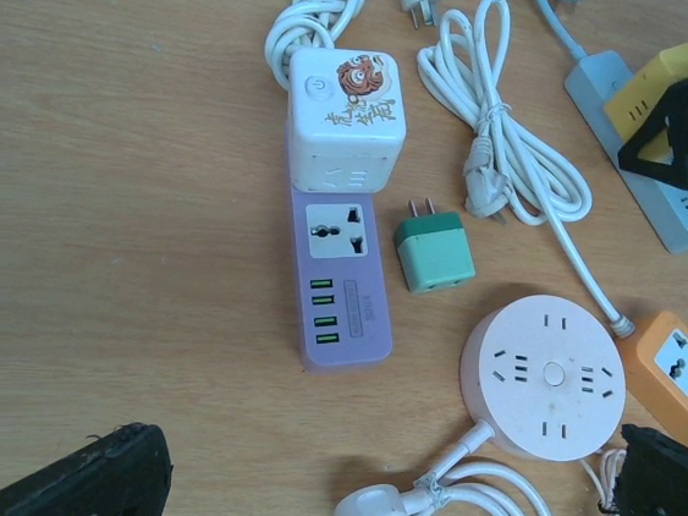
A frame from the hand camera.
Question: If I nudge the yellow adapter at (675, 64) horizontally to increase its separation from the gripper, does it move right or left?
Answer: right

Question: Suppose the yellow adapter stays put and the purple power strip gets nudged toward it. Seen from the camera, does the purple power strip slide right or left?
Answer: right

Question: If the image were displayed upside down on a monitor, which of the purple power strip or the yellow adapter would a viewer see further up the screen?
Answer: the purple power strip

